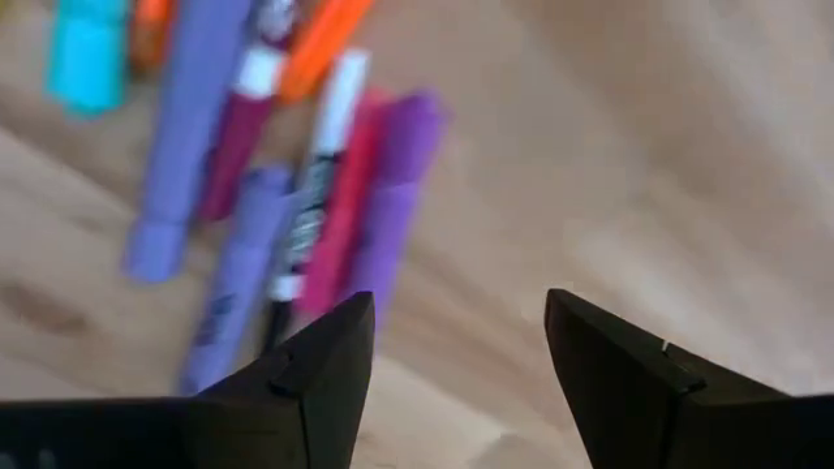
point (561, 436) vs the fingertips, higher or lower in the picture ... lower
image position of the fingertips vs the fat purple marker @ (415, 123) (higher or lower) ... lower
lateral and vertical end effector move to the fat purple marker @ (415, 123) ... left by 1.3 cm; up by 4.3 cm
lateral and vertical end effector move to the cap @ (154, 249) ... left by 10.3 cm; up by 0.1 cm
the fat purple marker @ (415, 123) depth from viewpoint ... 12.8 cm
